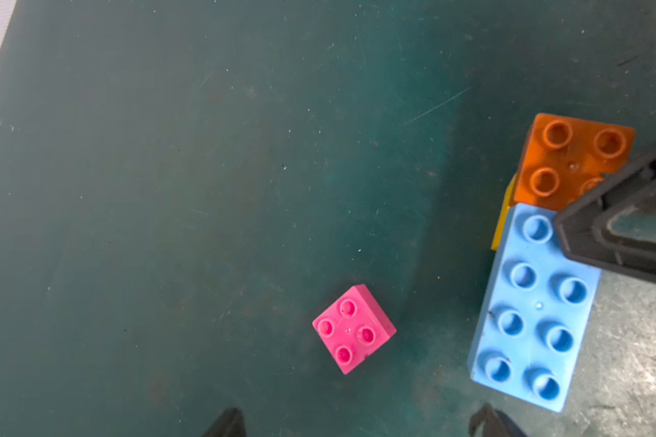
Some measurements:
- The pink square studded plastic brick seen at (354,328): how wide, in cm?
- 3.4 centimetres
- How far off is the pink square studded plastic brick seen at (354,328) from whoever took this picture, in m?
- 0.177 metres
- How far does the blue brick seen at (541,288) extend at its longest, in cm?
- 5.3 centimetres
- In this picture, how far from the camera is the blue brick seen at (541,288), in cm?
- 11.7 centimetres
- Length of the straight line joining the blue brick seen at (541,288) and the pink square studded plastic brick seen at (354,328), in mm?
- 93 millimetres
